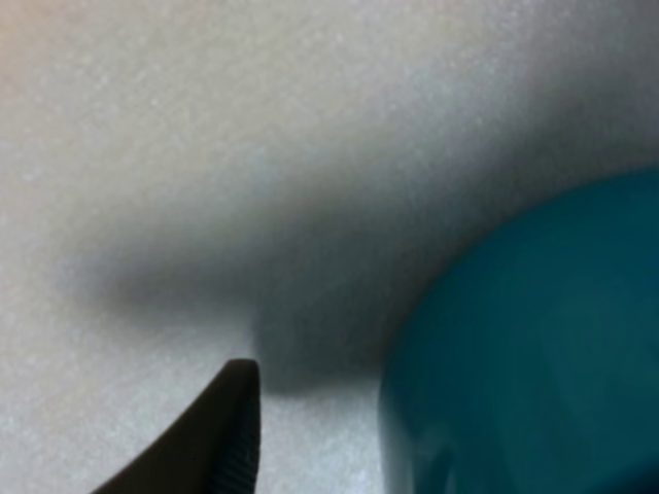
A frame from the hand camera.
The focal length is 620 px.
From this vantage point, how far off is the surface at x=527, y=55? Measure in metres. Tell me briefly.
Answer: 0.109 meters from the camera.
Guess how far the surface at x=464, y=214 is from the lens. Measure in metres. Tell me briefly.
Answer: 0.121 meters.
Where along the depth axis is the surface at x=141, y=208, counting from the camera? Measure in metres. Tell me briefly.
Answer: The depth is 0.122 meters.
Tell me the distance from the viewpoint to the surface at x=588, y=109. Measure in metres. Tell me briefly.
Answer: About 0.112 meters.
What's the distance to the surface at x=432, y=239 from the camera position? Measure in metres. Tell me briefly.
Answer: About 0.123 meters.
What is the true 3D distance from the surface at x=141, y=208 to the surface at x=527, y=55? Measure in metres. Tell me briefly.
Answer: It comes to 0.076 meters.
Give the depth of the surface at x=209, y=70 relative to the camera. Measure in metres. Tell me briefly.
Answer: About 0.111 meters.
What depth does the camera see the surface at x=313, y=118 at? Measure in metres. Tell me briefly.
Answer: Depth: 0.114 meters.
